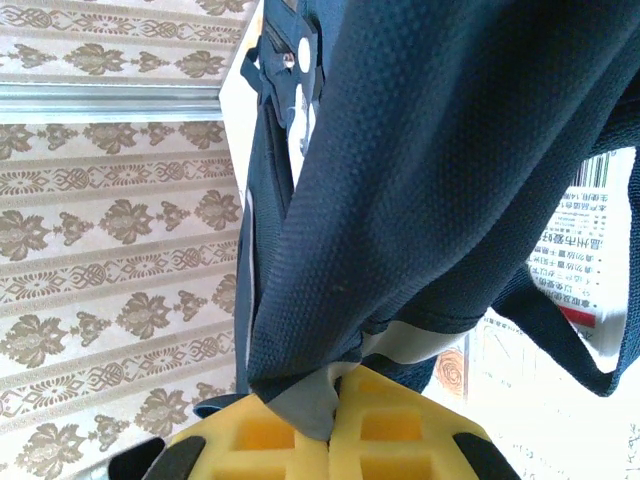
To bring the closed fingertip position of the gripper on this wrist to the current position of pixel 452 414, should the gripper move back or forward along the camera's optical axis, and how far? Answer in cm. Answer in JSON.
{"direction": "back", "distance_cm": 2.5}

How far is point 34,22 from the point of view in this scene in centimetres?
42.3

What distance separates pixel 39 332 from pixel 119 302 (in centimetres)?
10.0

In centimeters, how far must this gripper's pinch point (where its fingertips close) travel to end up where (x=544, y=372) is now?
14.4

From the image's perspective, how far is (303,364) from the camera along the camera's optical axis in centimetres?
6.8

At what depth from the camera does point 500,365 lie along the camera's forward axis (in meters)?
0.208

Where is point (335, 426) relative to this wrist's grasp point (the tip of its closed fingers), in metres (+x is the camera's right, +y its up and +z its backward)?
(0.001, 0.004, 0.028)

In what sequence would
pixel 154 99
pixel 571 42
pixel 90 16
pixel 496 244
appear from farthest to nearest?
1. pixel 154 99
2. pixel 90 16
3. pixel 496 244
4. pixel 571 42

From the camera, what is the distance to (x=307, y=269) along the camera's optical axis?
0.062 meters

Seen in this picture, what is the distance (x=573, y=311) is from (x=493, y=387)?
7.0 centimetres

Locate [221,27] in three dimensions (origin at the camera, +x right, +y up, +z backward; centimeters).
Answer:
(-13.2, 27.5, -50.2)

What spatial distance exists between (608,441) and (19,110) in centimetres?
69.5

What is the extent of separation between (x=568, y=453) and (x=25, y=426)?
59.0 centimetres

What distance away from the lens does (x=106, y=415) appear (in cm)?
52.5

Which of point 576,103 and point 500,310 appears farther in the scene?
point 500,310

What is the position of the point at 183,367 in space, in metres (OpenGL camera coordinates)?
(-0.208, -0.190, -0.578)

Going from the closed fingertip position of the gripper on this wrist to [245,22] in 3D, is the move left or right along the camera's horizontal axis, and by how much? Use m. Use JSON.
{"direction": "left", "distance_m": 0.102}

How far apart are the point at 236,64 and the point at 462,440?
0.528 metres

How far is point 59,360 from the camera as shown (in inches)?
20.14

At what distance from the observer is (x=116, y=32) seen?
467 millimetres

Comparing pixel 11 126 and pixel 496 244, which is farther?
pixel 11 126

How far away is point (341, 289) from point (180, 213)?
599 millimetres

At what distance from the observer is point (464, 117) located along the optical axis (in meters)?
0.058

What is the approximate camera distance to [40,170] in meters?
0.537

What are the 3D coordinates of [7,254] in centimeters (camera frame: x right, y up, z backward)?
(-41.3, -1.9, -50.6)

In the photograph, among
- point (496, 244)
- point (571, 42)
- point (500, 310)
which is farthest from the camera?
point (500, 310)
